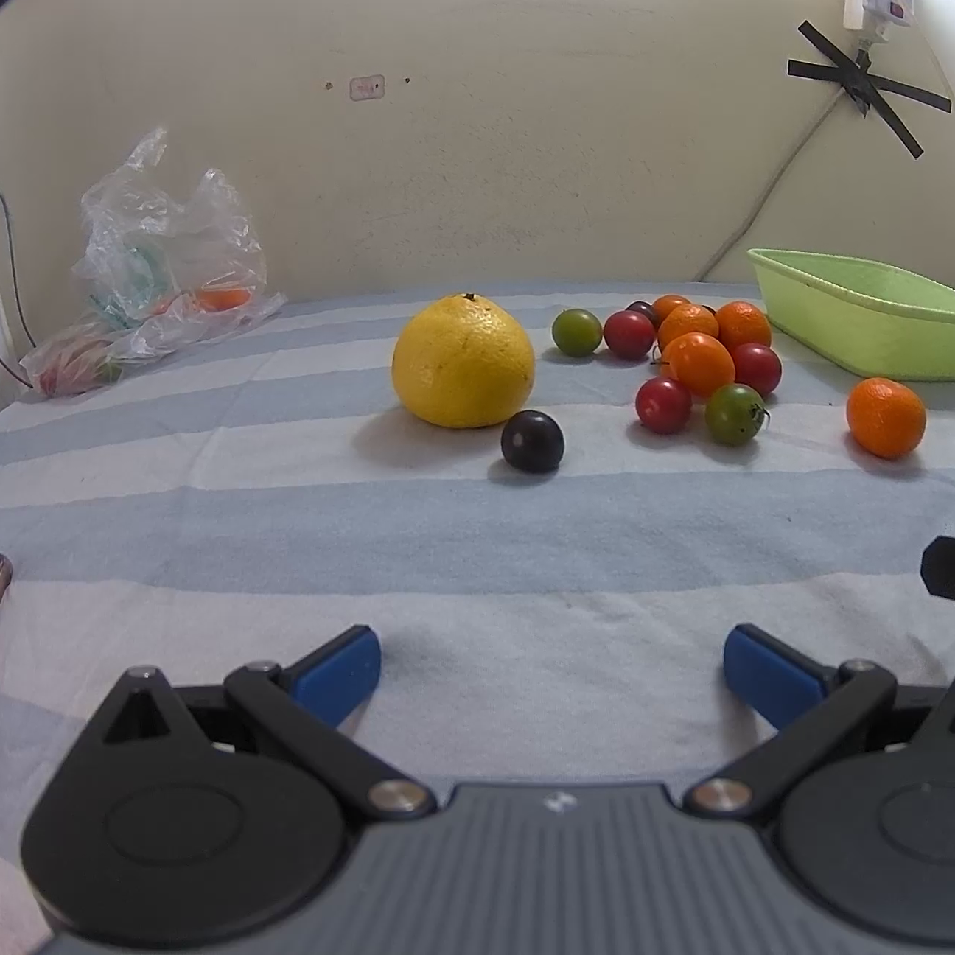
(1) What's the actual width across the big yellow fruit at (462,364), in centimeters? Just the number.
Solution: 6.3
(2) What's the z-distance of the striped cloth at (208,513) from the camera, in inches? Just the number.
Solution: 7.8
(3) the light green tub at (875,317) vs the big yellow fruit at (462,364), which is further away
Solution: light green tub
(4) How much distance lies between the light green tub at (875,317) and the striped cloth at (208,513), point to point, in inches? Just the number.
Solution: 13.8
